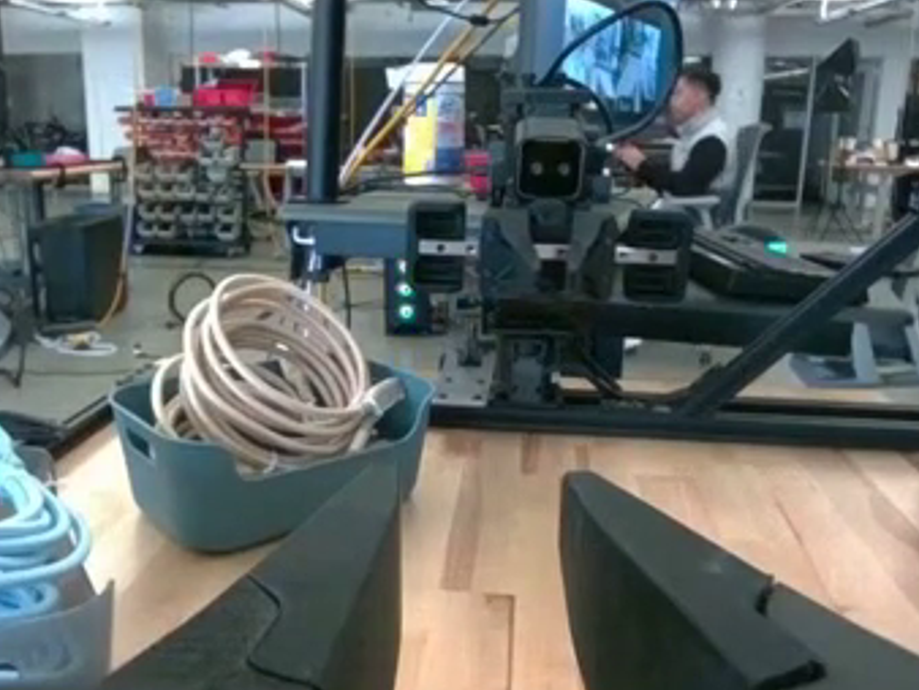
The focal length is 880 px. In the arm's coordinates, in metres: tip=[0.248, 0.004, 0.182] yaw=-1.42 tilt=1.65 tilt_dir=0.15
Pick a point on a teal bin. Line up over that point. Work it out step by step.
Teal bin: pixel (221, 509)
Going straight down, the gripper lands: below the picture
Error right in the picture ≈ -0.103 m
Error up in the picture ≈ 0.319 m
Picture right, in the arm's axes = (cos(yaw), sin(yaw)) = (cos(-1.42), sin(-1.42)) = (0.150, -0.989)
Picture up, in the arm's axes = (-sin(yaw), cos(yaw)) = (0.989, 0.150)
Move = error right × picture right + error up × picture up = -0.103 × (0.150, -0.989) + 0.319 × (0.989, 0.150) = (0.300, 0.150) m
Goal = tip + move = (0.248, 0.004) + (0.300, 0.150) = (0.548, 0.154) m
Length of the move = √(0.300² + 0.150²) = 0.335 m
Lined up before moving (within 0.02 m)? 0.335 ≥ 0.02, so no
